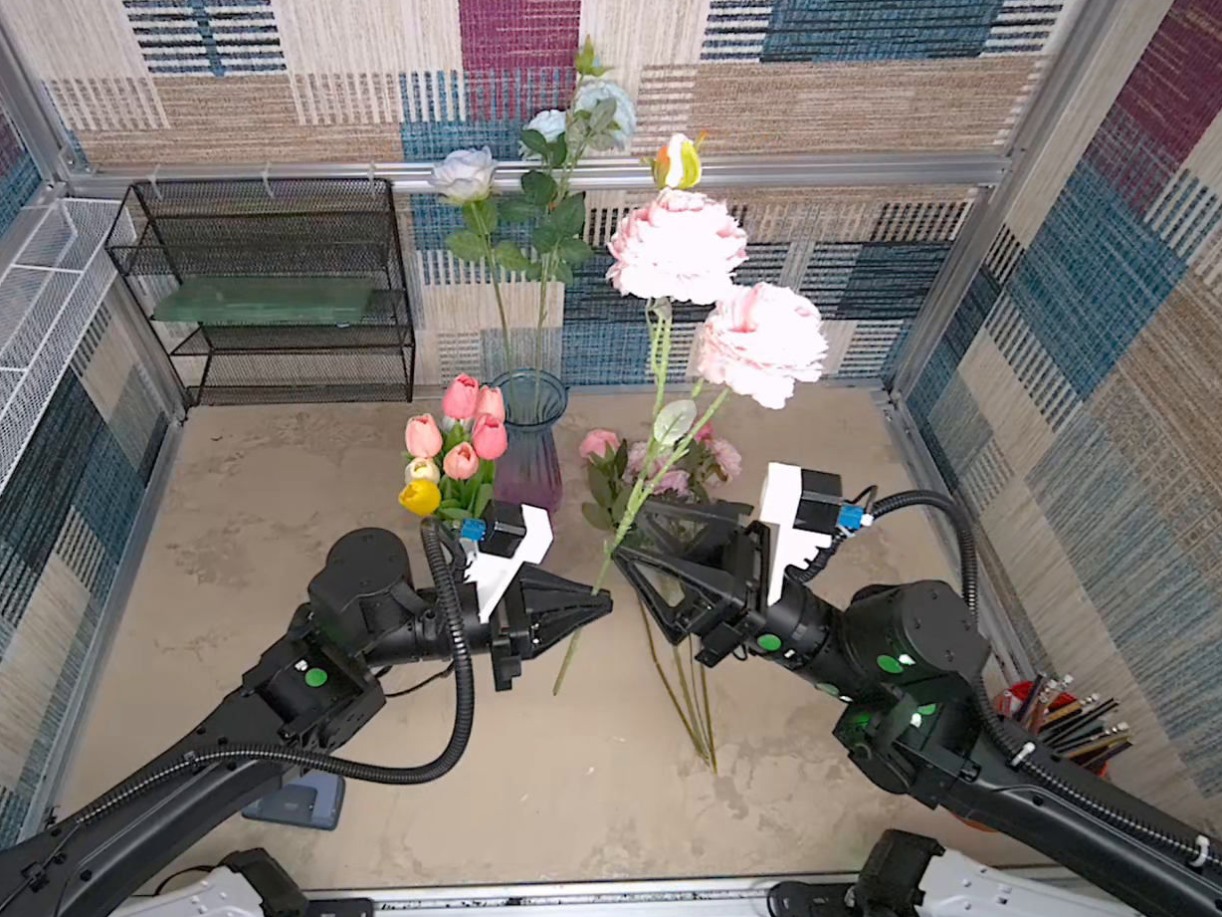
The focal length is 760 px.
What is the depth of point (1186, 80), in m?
0.732
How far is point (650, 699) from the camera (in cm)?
91.1
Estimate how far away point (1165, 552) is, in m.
0.773
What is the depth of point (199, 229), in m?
1.038
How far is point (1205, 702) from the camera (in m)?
0.731
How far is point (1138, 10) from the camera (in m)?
0.792
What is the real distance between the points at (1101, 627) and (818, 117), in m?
0.684
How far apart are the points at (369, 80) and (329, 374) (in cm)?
49.4
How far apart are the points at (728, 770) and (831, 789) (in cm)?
11.5
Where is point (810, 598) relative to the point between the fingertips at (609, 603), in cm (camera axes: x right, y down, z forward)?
13.2, -1.8, -7.9
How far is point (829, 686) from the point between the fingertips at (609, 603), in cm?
17.1
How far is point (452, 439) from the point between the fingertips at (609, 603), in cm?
24.9
